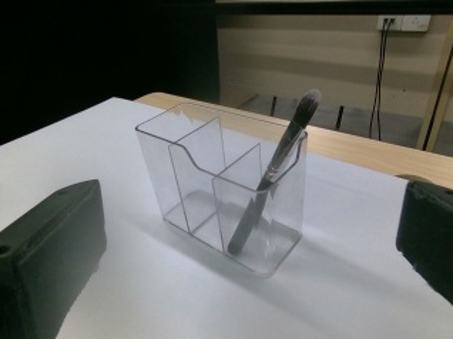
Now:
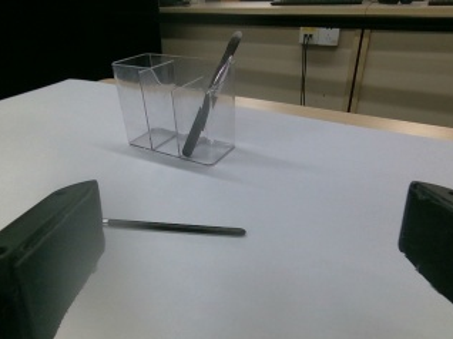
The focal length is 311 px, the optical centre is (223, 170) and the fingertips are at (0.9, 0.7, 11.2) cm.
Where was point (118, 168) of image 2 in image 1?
[145, 266]
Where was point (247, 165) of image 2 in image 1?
[316, 279]
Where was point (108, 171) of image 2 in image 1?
[132, 270]
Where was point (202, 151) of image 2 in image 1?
[256, 244]
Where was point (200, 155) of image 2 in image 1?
[252, 253]
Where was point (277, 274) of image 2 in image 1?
out of view
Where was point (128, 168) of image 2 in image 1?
[157, 268]
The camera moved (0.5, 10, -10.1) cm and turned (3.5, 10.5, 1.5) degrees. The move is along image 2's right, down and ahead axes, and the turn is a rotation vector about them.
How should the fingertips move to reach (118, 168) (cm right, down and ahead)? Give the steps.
In image 1: (145, 266)
Lens distortion: small
Corrected for the turn = (145, 266) rotated by (-3.5, -10.5, -1.5) degrees = (81, 298)
Shift in y = 298 - 168 = 130 px
Pixels from centre = 298 - 170 = 128 px
Depth = (focal length * move down - pixels from centre * move ahead) / shift = (311 * 10 - 128 * (-10.1)) / 130 = (3110 - (-1292.8)) / 130 = 4402.8 / 130 = 33.9 cm
Right of the camera = (x - centre x) * depth / focal length = (118 - 223) * 33.9 / 311 = -11.4 cm
Down from the camera = (y - centre y) * depth / focal length = (168 - 170) * 33.9 / 311 = -0.2 cm
From the fingertips = (right, down, depth) - fingertips = (-11.4, -0.2, 33.9) - (0.9, 0.7, 11.2) = (-12.3, -0.9, 22.7) cm
Would closing now pinch that exact spot? no
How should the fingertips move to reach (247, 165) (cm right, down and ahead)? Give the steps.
In image 1: (316, 279)
Lens distortion: small
Corrected for the turn = (316, 279) rotated by (-3.5, -10.5, -1.5) degrees = (261, 295)
Shift in y = 295 - 165 = 130 px
Pixels from centre = 295 - 170 = 125 px
Depth = (focal length * move down - pixels from centre * move ahead) / shift = (311 * 10 - 125 * (-10.1)) / 130 = (3110 - (-1262.5)) / 130 = 4372.5 / 130 = 33.6 cm
Right of the camera = (x - centre x) * depth / focal length = (247 - 223) * 33.6 / 311 = 2.6 cm
Down from the camera = (y - centre y) * depth / focal length = (165 - 170) * 33.6 / 311 = -0.5 cm
From the fingertips = (right, down, depth) - fingertips = (2.6, -0.5, 33.6) - (0.9, 0.7, 11.2) = (1.7, -1.2, 22.4) cm
Would closing now pinch that exact spot? no
